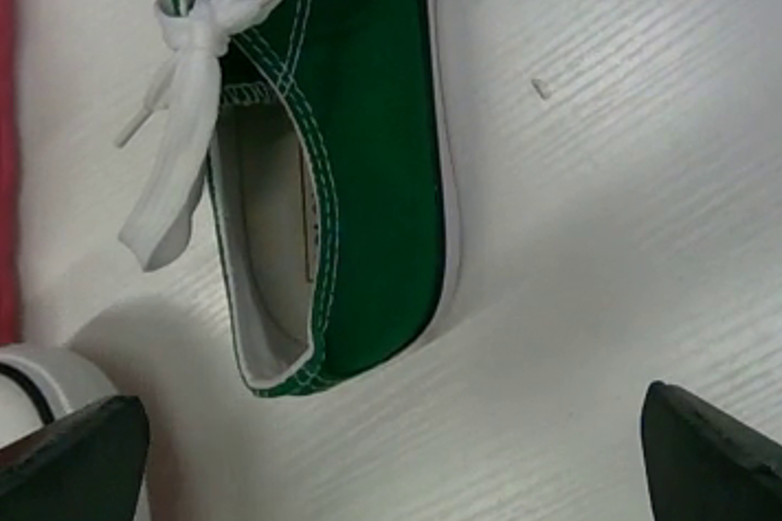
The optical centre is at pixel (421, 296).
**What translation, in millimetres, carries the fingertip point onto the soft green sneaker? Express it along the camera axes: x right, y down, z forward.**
(-27, -72, 76)

